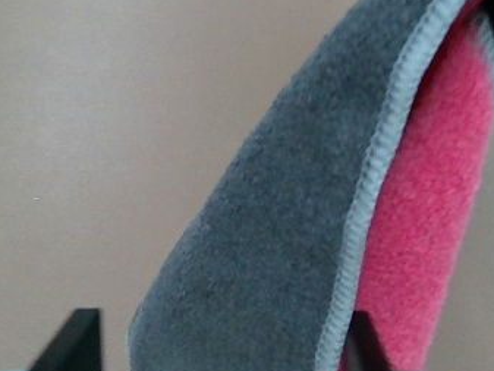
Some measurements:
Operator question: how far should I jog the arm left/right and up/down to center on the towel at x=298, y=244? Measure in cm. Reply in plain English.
Shift 2.1 cm to the right and 3.0 cm up.
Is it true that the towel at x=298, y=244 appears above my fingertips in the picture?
Yes.
